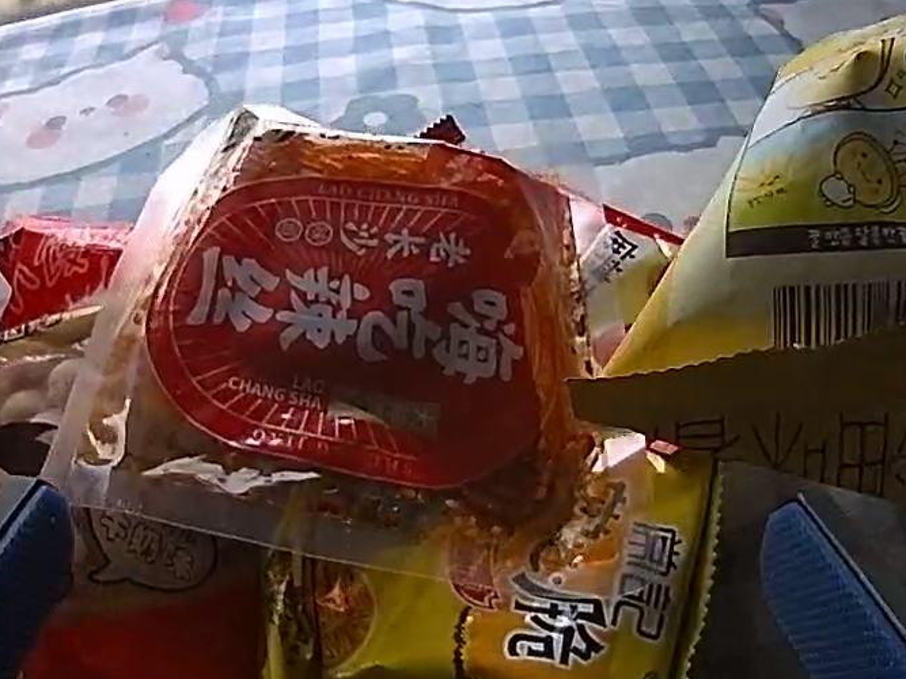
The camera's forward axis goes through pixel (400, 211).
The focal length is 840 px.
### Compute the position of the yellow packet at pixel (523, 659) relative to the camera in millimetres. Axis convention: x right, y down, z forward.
[17, 66, 122]

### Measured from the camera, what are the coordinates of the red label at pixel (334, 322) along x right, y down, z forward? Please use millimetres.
[-15, 14, 152]

